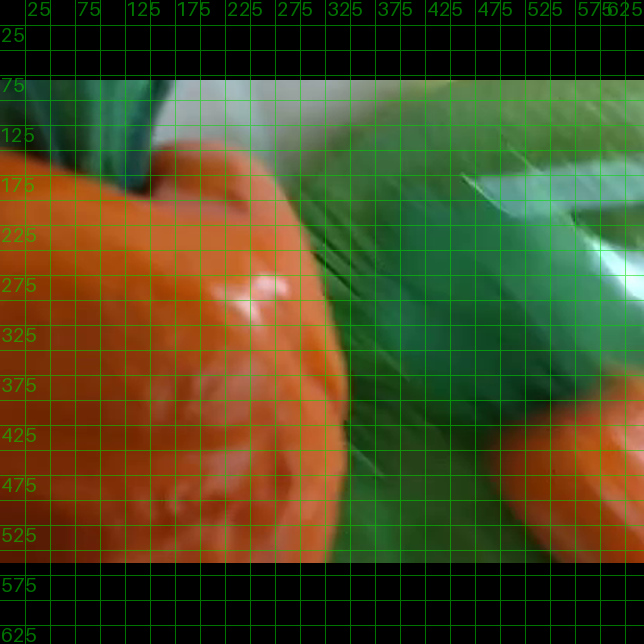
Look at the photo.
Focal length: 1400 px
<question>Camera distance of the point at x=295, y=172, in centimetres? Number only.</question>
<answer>30.1</answer>
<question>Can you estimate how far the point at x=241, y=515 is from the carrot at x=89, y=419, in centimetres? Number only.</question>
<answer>1.1</answer>
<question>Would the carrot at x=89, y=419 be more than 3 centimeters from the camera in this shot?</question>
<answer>Yes</answer>
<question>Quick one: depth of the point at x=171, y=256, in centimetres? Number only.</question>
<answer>8.4</answer>
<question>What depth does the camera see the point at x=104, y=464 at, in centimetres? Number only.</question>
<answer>7.9</answer>
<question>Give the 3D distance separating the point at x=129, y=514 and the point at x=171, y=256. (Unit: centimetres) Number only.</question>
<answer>1.6</answer>
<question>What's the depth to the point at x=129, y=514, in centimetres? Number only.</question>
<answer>7.9</answer>
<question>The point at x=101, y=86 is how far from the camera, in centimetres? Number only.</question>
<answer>9.2</answer>
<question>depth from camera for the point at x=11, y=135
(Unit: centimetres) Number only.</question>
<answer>9.4</answer>
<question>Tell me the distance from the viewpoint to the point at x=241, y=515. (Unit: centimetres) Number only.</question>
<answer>8.3</answer>
